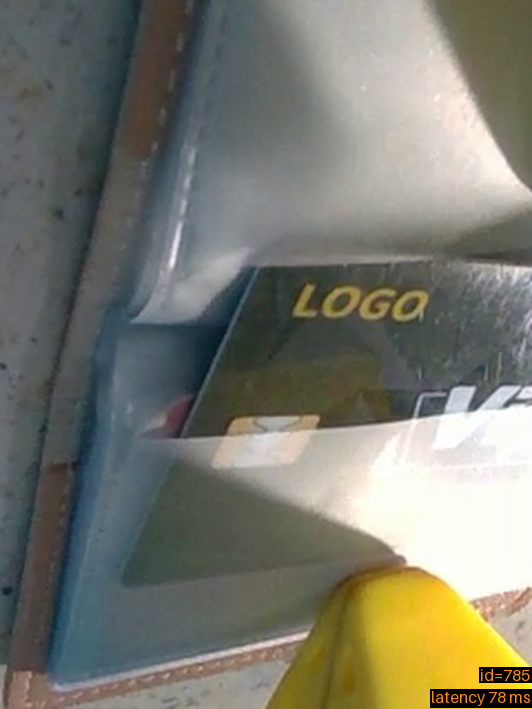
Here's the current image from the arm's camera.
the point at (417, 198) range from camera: 8.1 centimetres.
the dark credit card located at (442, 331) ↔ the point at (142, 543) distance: 4.3 centimetres.
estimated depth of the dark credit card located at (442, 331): 9.5 centimetres.
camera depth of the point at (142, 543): 10.4 centimetres.
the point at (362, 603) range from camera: 12.4 centimetres.
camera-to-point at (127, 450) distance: 9.0 centimetres.
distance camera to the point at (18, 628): 12.5 centimetres.
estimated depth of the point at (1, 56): 6.6 centimetres.
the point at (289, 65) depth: 6.7 centimetres.
